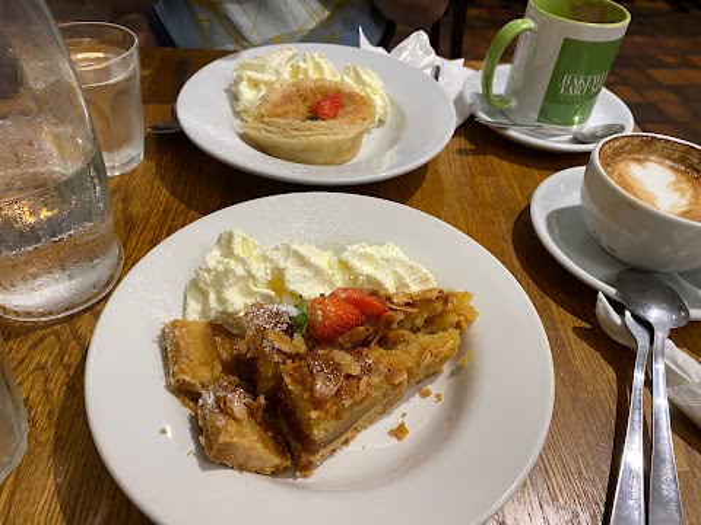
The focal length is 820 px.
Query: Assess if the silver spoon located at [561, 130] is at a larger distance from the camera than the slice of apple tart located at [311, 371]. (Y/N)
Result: Y
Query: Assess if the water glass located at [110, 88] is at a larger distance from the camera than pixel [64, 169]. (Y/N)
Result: Y
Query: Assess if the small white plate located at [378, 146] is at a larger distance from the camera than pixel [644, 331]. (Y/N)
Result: Y
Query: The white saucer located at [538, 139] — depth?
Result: about 66.9cm
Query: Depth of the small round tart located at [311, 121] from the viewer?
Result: about 62.9cm
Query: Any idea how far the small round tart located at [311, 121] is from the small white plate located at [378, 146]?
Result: about 6.6cm
